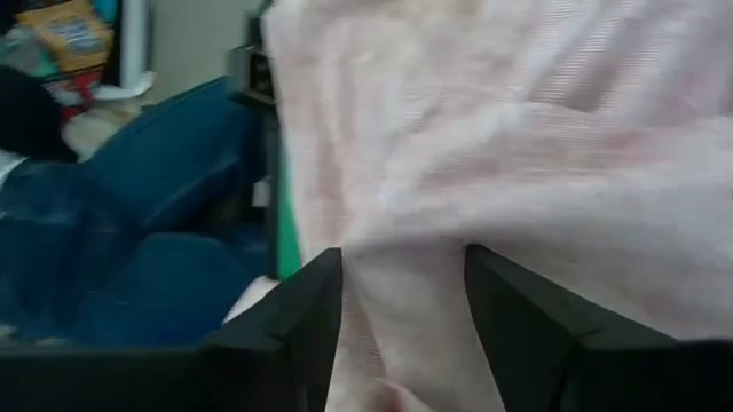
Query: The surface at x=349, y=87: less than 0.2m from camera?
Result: no
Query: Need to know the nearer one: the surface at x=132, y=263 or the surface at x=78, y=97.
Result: the surface at x=132, y=263
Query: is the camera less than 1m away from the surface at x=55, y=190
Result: yes
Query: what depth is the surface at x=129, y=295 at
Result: approx. 0.584m
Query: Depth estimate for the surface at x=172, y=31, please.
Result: approx. 1.888m
